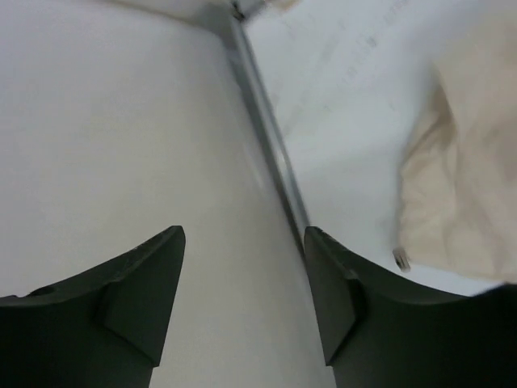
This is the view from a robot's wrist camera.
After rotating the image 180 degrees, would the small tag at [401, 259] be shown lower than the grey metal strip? no
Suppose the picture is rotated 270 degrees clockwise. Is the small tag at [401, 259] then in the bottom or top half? top
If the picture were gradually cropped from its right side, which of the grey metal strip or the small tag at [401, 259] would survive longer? the grey metal strip
